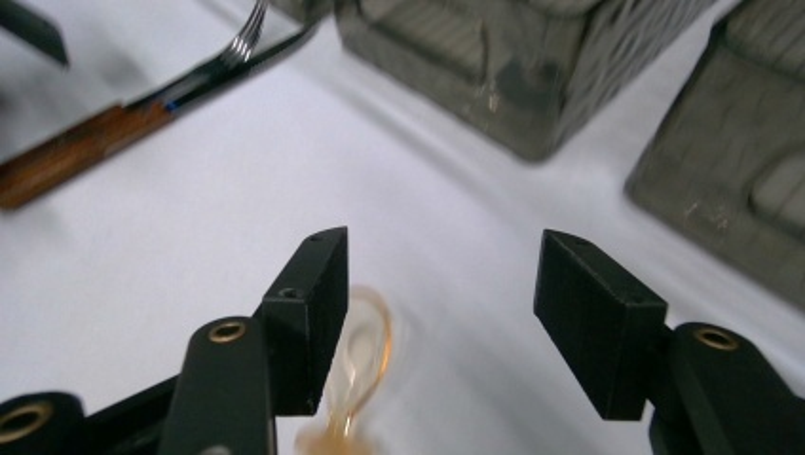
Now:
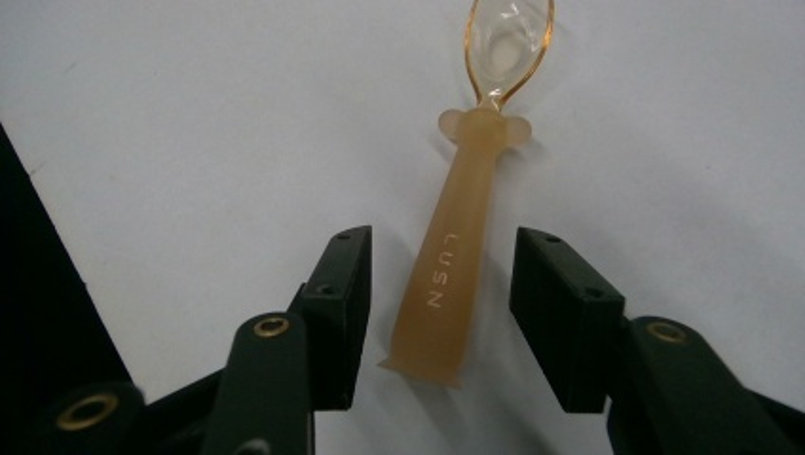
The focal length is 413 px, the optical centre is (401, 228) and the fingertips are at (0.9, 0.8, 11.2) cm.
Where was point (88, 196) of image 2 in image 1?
out of view
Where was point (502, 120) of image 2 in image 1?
[348, 444]
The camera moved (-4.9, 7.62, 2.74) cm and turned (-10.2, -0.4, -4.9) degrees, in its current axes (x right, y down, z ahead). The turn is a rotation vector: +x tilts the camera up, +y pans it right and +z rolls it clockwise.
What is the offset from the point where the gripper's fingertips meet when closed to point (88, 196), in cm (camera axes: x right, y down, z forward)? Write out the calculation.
Match in image 1: out of view, so can't triangulate
Estimated depth ~ 13.6 cm
Right of the camera = (x - centre x) * depth / focal length = (88 - 401) * 13.6 / 413 = -10.3 cm
Down from the camera = (y - centre y) * depth / focal length = (196 - 228) * 13.6 / 413 = -1.1 cm
Offset = (right, down, depth) - fingertips = (-10.3, -1.1, 13.6) - (0.9, 0.8, 11.2) = (-11.2, -1.9, 2.4) cm
Is that point where the fingertips would close? no
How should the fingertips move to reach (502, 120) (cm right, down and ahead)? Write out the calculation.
Match in image 1: (348, 444)
Lens distortion: small
Without the rotation = (348, 444) rotated by (10.2, 0.4, 4.9) degrees = (341, 353)
Shift in y = 353 - 120 = 233 px
Pixels from centre = 353 - 228 = 125 px
Depth = (focal length * move down - pixels from centre * move ahead) / shift = (413 * 7.62 - 125 * 2.74) / 233 = (3147.06 - 342.5) / 233 = 2804.56 / 233 = 12.0 cm
Right of the camera = (x - centre x) * depth / focal length = (502 - 401) * 12.0 / 413 = 2.9 cm
Down from the camera = (y - centre y) * depth / focal length = (120 - 228) * 12.0 / 413 = -3.1 cm
Offset = (right, down, depth) - fingertips = (2.9, -3.1, 12.0) - (0.9, 0.8, 11.2) = (2.0, -3.9, 0.8) cm
Is that point where the fingertips would close? no
